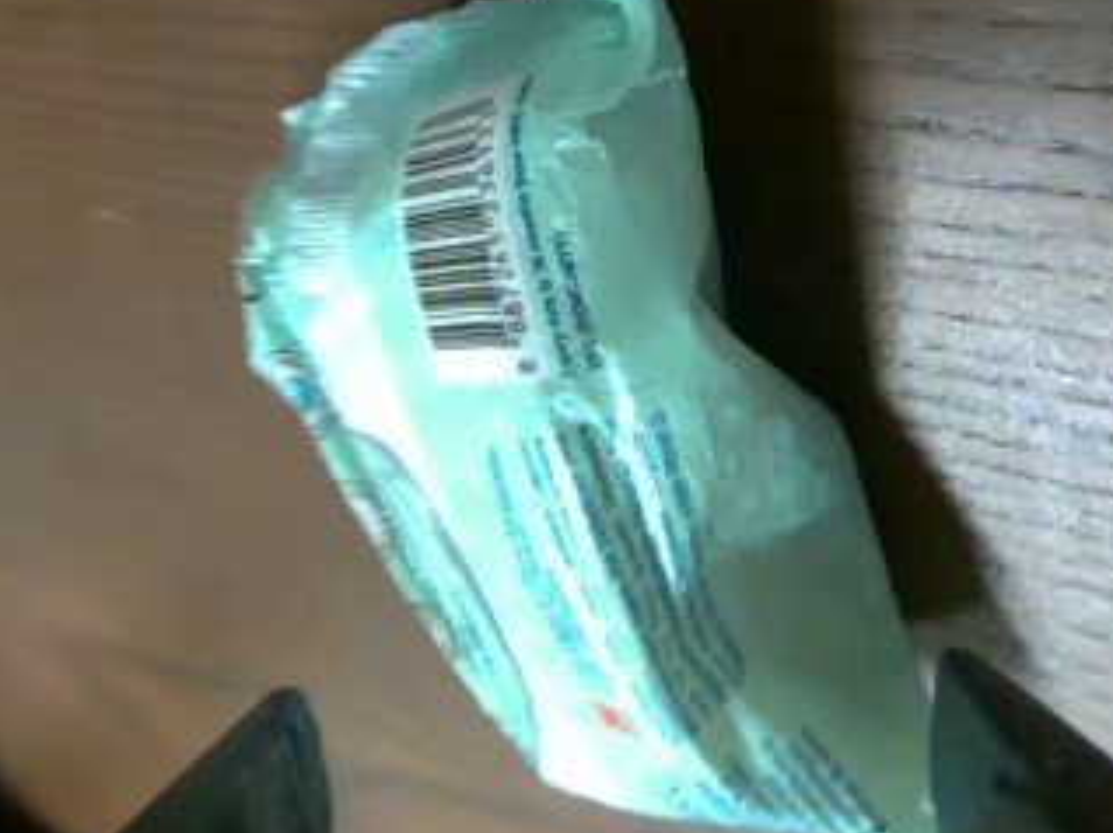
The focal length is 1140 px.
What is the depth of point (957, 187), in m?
0.117
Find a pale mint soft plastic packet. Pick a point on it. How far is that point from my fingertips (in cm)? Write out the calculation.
Where the fingertips would meet: pixel (592, 765), depth ≈ 9.5 cm
Pale mint soft plastic packet: pixel (593, 474), depth ≈ 10.7 cm
Ahead = object depth - fingertip depth = 10.7 - 9.5 = 1.2 cm
Right of the fingertips ≈ 0.0 cm
Down from the fingertips ≈ -2.3 cm
Total distance = √(ahead² + right² + down²) = √(1.2² + 0.0² + (-2.3)²) = 2.6 cm
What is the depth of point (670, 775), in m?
0.118
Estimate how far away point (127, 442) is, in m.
0.244
